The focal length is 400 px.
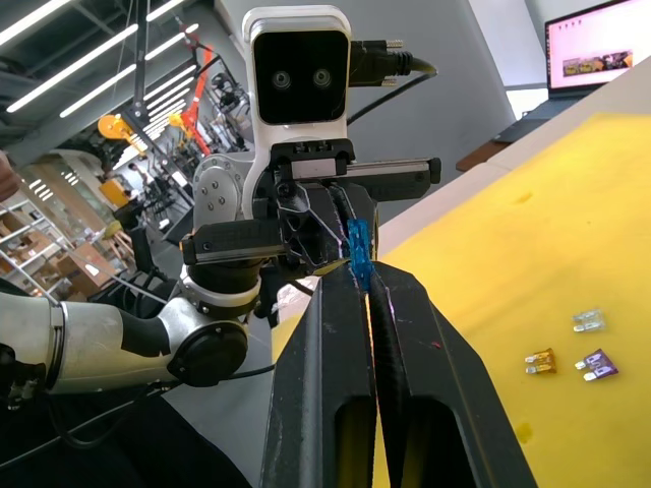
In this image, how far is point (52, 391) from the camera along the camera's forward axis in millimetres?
265

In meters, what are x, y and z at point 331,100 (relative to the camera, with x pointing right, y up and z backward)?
(0.002, 0.064, -0.177)

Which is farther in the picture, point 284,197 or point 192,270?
point 192,270

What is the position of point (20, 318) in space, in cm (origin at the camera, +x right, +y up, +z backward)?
(-20.0, -4.8, -26.0)

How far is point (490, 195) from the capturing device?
49.4 centimetres

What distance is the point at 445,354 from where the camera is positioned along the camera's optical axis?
0.213 ft

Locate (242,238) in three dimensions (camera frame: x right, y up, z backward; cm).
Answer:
(-3.5, 0.3, -16.9)

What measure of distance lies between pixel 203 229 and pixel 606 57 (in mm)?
1246

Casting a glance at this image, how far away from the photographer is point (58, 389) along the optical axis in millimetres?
268

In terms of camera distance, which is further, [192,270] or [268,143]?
[192,270]

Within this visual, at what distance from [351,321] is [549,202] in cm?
41.6

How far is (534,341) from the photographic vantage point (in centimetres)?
29.1

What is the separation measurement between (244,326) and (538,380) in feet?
0.724

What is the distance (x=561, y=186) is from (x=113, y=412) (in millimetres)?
476

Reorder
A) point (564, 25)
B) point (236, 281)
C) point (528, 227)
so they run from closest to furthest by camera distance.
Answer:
point (236, 281) < point (528, 227) < point (564, 25)

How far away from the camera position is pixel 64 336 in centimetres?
26.7

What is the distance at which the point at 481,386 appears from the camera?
0.062 meters

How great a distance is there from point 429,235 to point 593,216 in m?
0.178

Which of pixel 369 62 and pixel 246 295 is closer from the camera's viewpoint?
pixel 369 62

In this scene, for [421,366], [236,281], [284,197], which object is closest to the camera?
[421,366]

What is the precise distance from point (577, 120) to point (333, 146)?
1.809ft

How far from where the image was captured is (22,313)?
0.862 ft

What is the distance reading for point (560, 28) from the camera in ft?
3.644
